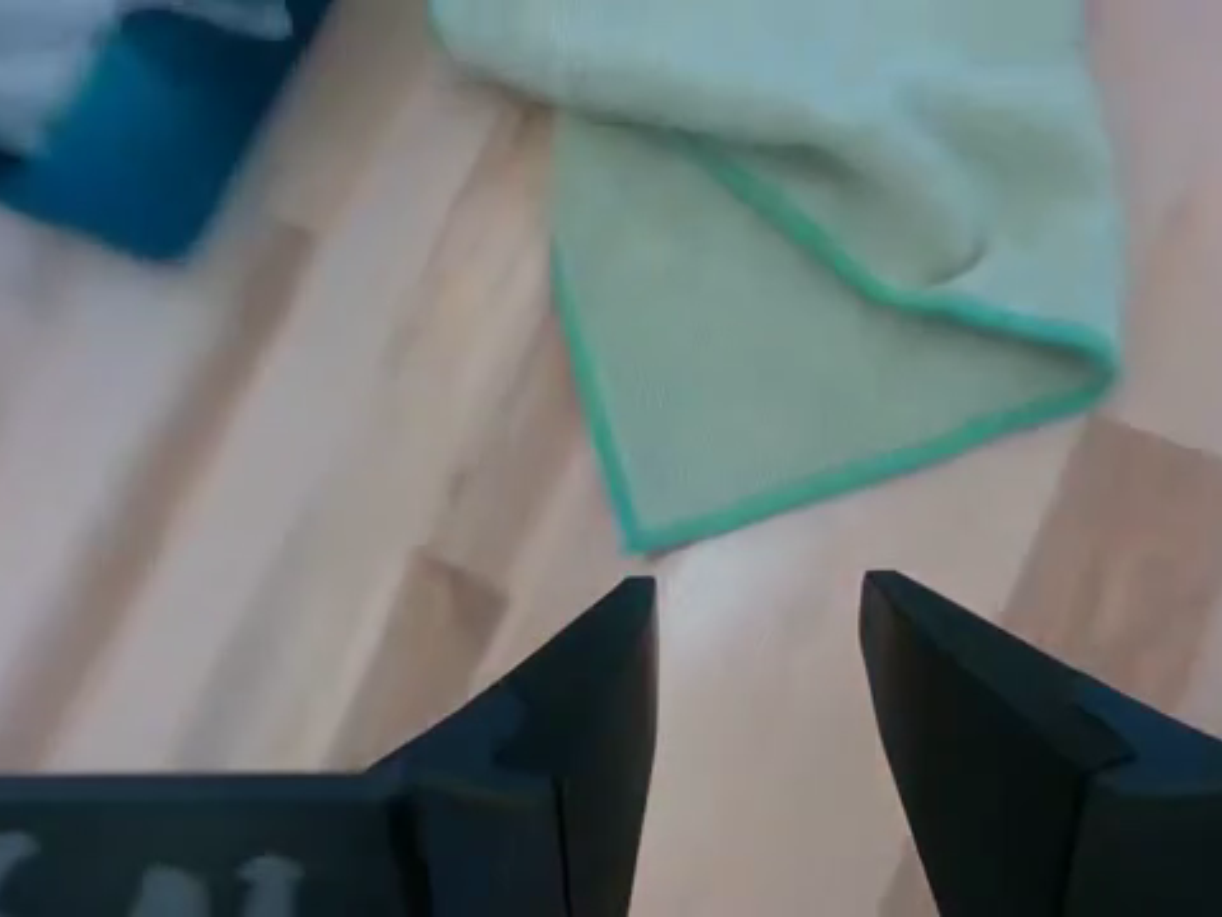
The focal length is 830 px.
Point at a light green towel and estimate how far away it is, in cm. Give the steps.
Pixel: (838, 245)
Edge pixels: (556, 273), (1093, 97)
Size in the image = sqrt((1093 - 556)**2 + (273 - 97)**2) = 565 px
Real size ~ 17.6 cm
Depth = focal length * real size / size in the image = 830 * 17.6 / 565 = 25.9 cm
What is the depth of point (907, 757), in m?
0.089
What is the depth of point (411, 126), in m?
0.312
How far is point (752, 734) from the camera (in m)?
0.232
